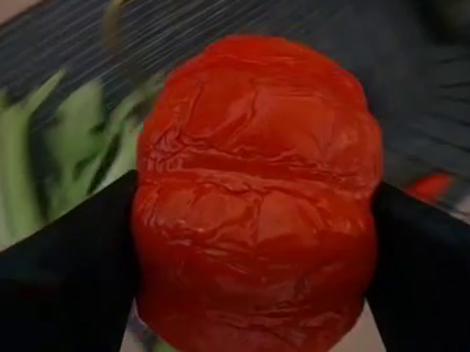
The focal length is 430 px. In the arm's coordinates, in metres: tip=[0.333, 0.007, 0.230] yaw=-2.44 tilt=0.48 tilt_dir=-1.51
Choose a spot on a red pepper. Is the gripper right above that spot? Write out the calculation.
Red pepper: pixel (260, 138)
Going straight down, the gripper lands at: (248, 194)
Gap right in the image ~ -0.009 m, after correcting for the viewing angle (in raw pixels, the point is right of the landing spot)
Gap up in the image ~ 0.016 m
Image right, in the arm's axes = (cos(yaw), sin(yaw)) = (cos(-2.44), sin(-2.44)) = (-0.764, -0.645)
Image up, in the arm's axes = (-sin(yaw), cos(yaw)) = (0.645, -0.764)
Move = gap right * image right + gap up * image up = -0.009 * (-0.764, -0.645) + 0.016 * (0.645, -0.764) = (0.017, -0.006) m
Target = tip + move = (0.333, 0.007) + (0.017, -0.006) = (0.350, 0.001) m
Distance to move = sqrt(0.017**2 + (-0.006)**2) = 0.018 m
Lined up (within 0.02 m)? 0.018 < 0.02, so yes
